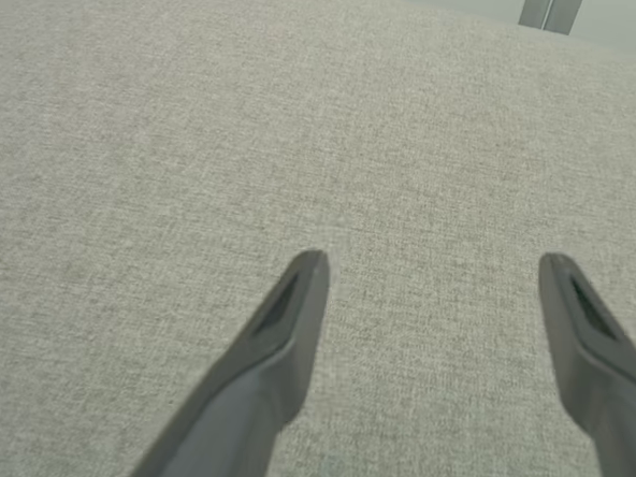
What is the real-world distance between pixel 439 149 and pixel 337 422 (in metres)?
0.140

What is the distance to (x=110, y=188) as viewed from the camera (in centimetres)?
21.9

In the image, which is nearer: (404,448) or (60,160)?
(404,448)

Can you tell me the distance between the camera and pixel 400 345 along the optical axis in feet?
0.564

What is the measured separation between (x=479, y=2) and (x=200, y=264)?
0.631m

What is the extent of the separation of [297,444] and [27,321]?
0.093 meters

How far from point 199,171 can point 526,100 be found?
182 millimetres

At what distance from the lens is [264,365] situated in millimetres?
78

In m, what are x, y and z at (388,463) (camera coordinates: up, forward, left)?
(-0.065, 0.149, -0.020)

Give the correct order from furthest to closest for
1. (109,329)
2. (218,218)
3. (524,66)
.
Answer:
1. (524,66)
2. (218,218)
3. (109,329)

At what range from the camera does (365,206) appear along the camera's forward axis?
0.704 feet

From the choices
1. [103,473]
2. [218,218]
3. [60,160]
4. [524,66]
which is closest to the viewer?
[103,473]

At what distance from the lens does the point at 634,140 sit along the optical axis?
26.0cm

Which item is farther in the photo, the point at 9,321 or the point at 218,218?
the point at 218,218

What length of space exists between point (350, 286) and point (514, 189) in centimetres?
9.4

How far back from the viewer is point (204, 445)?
0.224 ft

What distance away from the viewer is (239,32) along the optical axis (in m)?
0.319

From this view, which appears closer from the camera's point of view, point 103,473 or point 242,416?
point 242,416

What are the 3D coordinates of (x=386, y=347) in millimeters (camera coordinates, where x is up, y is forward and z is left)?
(-36, 171, -23)

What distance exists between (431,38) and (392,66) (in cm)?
5.8

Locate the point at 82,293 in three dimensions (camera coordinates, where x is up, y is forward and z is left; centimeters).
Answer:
(-1.8, 18.6, 7.5)

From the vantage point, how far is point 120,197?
0.707 feet

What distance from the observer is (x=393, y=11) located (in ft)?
1.194
